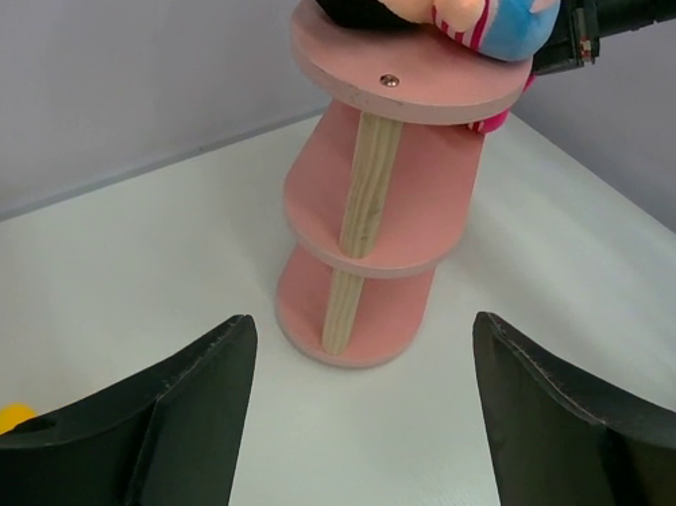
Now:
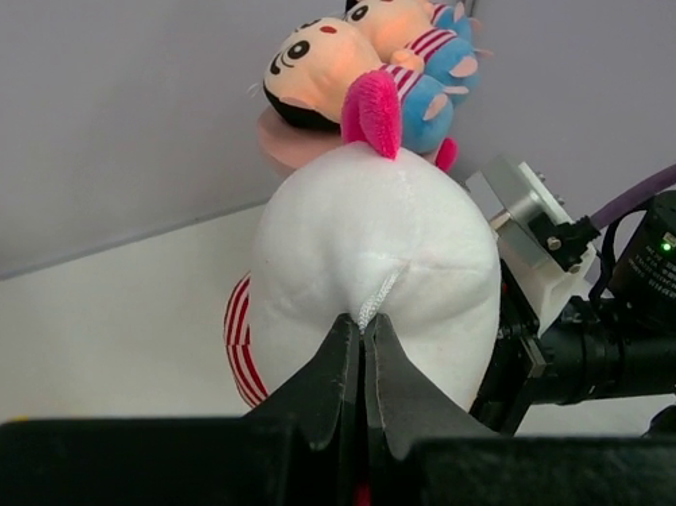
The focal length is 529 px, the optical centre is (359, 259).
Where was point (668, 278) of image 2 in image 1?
moved
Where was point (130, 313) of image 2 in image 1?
[130, 265]
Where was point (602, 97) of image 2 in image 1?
out of view
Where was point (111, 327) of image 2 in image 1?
[109, 282]
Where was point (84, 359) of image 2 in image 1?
[81, 323]
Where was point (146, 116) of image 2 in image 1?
[131, 22]
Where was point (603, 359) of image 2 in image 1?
moved
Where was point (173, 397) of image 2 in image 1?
hidden
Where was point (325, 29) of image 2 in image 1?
out of view
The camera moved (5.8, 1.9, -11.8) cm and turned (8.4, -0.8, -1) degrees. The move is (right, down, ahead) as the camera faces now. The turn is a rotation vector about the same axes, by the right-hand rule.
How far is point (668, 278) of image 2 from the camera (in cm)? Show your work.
Same point in image 1: it moved, so can't triangulate
Estimated depth ≈ 24.8 cm
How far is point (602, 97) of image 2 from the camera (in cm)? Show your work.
Same point in image 1: out of view, so can't triangulate
Estimated depth ≈ 88.1 cm
